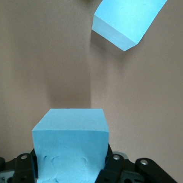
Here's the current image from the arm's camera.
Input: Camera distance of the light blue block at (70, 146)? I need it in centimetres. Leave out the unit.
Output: 11.5
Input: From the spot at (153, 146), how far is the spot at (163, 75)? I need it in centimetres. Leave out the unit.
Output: 11.9
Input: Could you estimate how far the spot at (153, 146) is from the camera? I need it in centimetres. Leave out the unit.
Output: 25.4
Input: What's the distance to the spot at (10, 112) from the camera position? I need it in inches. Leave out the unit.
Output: 9.3
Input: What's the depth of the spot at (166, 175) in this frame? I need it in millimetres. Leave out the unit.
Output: 96
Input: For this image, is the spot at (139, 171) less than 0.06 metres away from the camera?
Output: no
